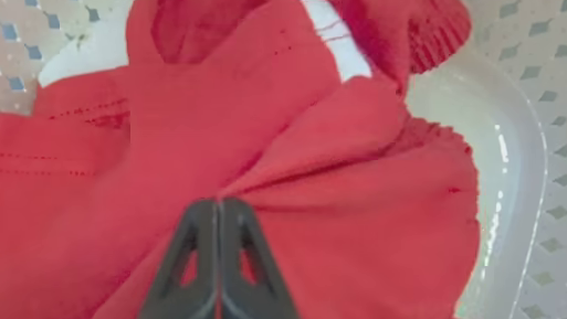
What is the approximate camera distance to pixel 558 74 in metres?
0.179

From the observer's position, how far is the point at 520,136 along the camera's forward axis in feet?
0.659

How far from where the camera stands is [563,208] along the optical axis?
0.192 meters

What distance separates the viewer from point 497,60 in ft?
0.621

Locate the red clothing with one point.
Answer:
(356, 250)

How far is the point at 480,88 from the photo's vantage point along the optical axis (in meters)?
0.202

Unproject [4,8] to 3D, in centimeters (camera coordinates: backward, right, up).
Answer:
(-14.8, -8.0, 4.5)

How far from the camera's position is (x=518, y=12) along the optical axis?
0.564 feet

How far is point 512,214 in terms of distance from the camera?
0.203m

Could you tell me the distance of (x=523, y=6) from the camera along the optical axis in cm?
16.9
